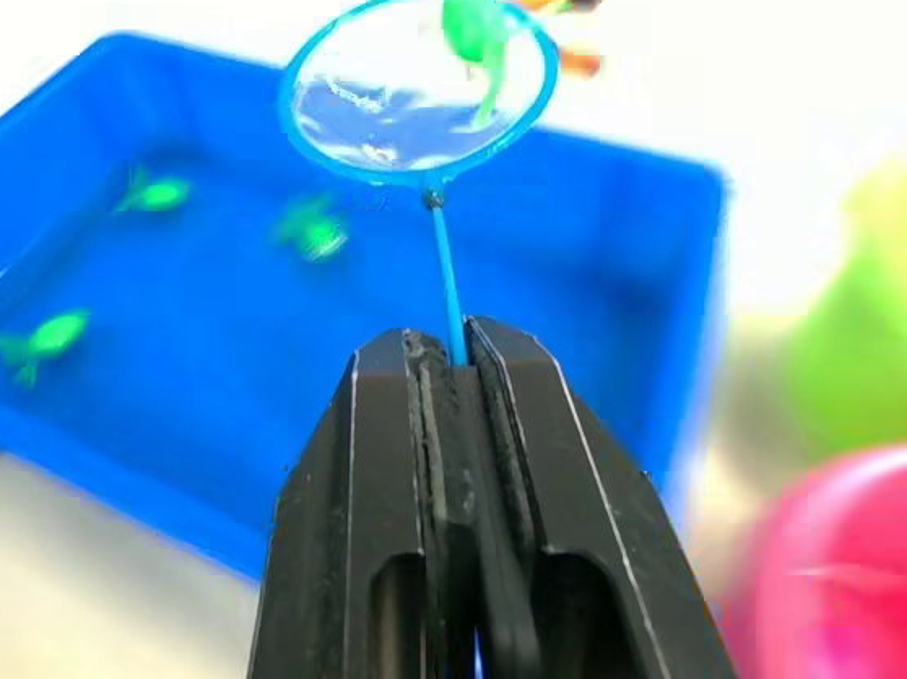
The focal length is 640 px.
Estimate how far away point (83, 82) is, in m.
0.289
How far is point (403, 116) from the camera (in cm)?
18.0
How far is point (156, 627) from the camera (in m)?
0.209
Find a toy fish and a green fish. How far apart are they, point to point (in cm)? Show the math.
Toy fish: pixel (477, 33), depth ≈ 18.1 cm
Green fish: pixel (161, 195), depth ≈ 31.7 cm
Difference in the image plane ≈ 14.1 cm
Depth difference = 31.7 - 18.1 = 13.6 cm
Distance = sqrt(difference in the image plane^2 + depth difference^2) = sqrt(14.1^2 + 13.6^2) = 19.6 cm
